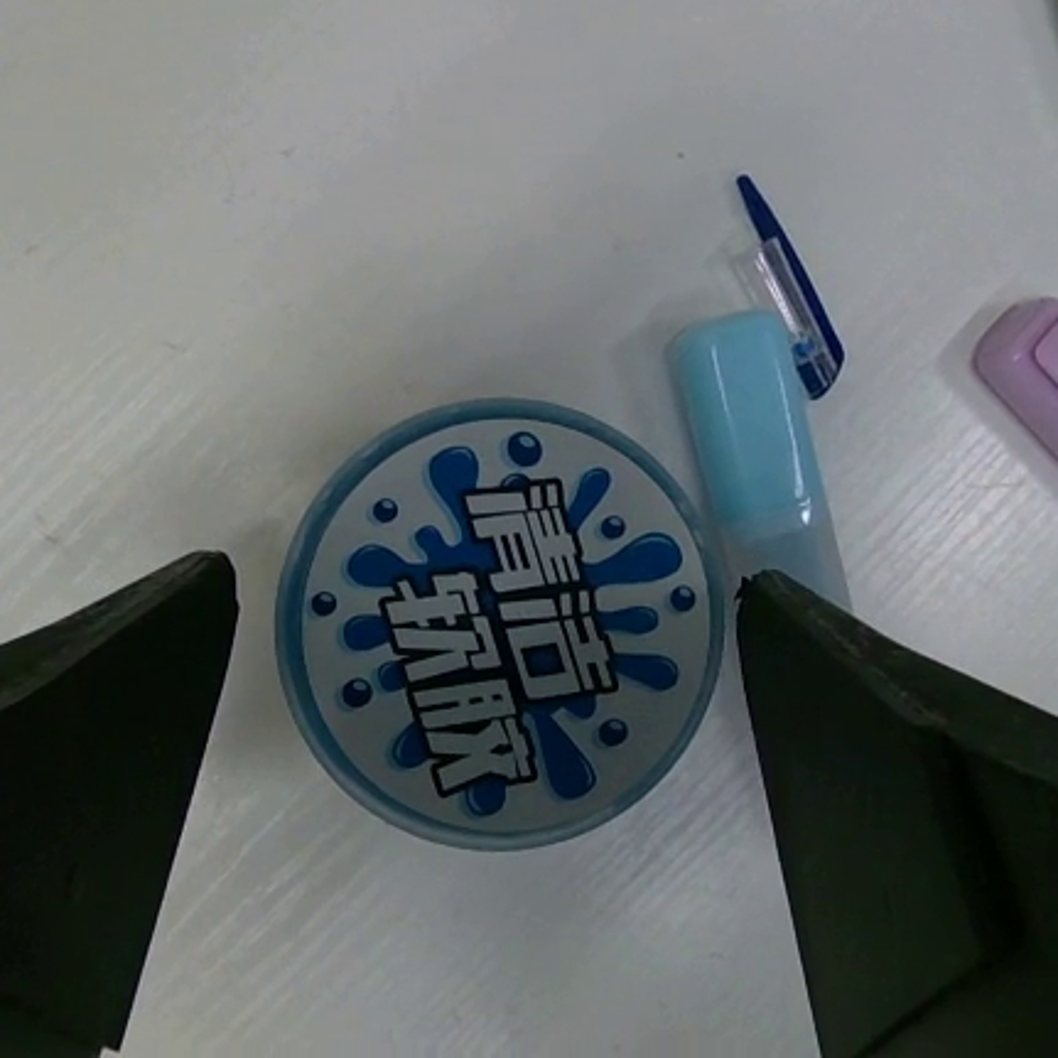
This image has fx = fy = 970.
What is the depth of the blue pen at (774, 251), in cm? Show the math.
Real span ≈ 4.9 cm
Endpoints: (742, 176), (831, 384)
Span in pixels = √((831 − 742)² + (384 − 176)²) = 226 px
Depth = focal length × real span ÷ span in pixels = 970 × 4.9 ÷ 226 = 21.0 cm
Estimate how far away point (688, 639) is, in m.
0.139
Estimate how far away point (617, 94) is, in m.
0.210
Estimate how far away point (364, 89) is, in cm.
20.3
